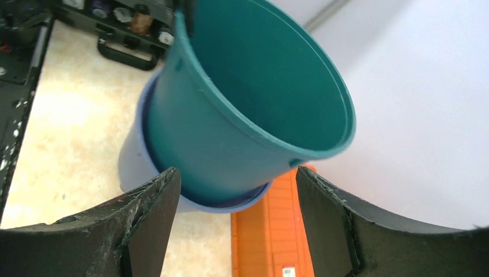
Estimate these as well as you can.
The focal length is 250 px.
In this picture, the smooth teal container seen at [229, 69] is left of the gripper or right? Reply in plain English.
Looks like left.
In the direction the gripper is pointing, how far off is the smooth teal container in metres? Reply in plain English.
Approximately 0.268 meters.
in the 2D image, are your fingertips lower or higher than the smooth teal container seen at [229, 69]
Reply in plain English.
In the 2D image, the fingertips appear lower than the smooth teal container seen at [229, 69].
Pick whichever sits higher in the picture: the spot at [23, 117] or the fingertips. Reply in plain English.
In the picture, the spot at [23, 117] appears higher than the fingertips.
